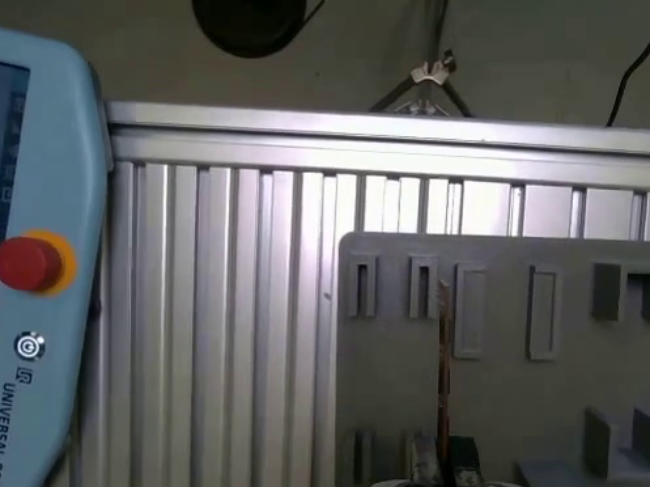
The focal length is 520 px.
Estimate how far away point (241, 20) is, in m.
1.06
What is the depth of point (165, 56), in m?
1.09
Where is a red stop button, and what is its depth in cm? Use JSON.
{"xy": [26, 262], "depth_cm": 27.3}
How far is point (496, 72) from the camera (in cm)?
109.1
